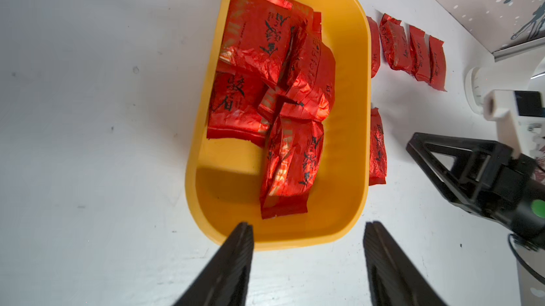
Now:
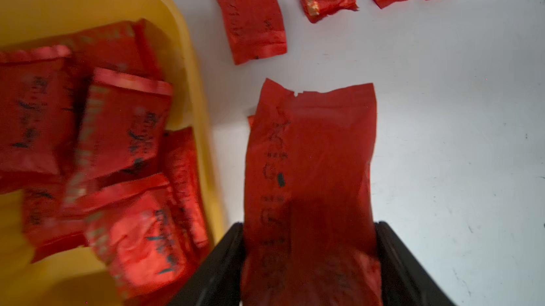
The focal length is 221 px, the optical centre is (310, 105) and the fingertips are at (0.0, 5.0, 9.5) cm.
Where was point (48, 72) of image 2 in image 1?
[284, 14]
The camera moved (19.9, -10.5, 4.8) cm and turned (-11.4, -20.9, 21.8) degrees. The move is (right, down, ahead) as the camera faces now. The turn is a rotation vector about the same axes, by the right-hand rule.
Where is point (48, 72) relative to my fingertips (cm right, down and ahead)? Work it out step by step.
Same point in image 1: (284, 14)
Lens distortion: small
Corrected for the turn = (284, 14) rotated by (11.4, 20.9, -21.8) degrees = (321, -39)
Disparity in x = 321 - 48 = 273 px
Pixels from centre = 321 - 310 = 11 px
Depth = (focal length * move right - pixels from centre * move ahead) / disparity = (221 * 19.9 - 11 * 4.8) / 273 = (4397.9 - 52.8) / 273 = 4345.1 / 273 = 15.9 cm
Right of the camera ~ -18.9 cm
Down from the camera ~ -2.2 cm
Offset = (right, down, depth) - fingertips = (-18.9, -2.2, 15.9) - (0.0, 5.0, 9.5) = (-18.9, -7.2, 6.4) cm
Would closing now pinch that exact spot? no
